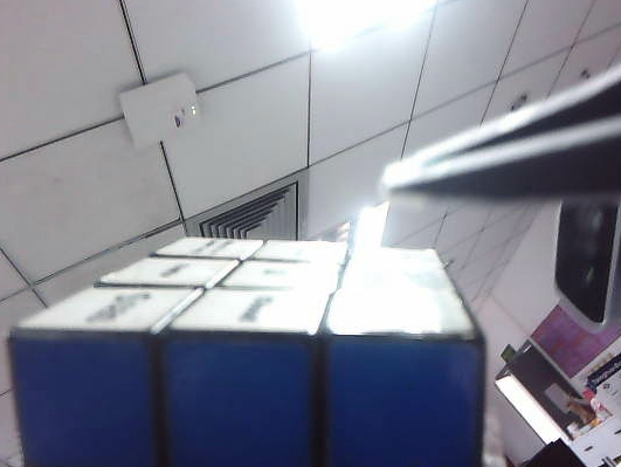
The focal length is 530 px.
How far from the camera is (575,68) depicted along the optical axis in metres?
2.83

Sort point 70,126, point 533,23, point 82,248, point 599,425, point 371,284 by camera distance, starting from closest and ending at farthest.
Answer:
1. point 371,284
2. point 70,126
3. point 82,248
4. point 533,23
5. point 599,425

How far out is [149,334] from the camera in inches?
2.77

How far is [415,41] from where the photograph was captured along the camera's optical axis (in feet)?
6.57

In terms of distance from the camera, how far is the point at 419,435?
0.229 feet

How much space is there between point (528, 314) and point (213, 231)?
3.46 m

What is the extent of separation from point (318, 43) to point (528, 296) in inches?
141.49

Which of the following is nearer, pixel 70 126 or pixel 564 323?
pixel 70 126

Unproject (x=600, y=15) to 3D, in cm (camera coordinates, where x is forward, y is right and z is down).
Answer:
(259.3, 144.3, -108.3)

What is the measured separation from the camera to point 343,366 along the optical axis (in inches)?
2.69

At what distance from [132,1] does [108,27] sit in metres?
0.09

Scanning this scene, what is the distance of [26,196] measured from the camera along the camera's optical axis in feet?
5.14

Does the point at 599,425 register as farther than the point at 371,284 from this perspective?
Yes

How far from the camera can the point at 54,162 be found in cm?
153.6

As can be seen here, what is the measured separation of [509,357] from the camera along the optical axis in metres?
4.79

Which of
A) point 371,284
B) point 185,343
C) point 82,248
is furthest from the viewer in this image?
point 82,248

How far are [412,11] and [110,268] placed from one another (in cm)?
142.2

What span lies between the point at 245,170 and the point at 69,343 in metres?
1.94

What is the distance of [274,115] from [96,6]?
701 mm

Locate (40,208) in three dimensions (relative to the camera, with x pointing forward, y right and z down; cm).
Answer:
(162.2, -80.0, -7.3)

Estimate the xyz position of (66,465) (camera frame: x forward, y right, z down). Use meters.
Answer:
(0.077, -0.034, 0.032)

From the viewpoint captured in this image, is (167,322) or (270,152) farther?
(270,152)

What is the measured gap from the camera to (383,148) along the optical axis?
237.8 cm
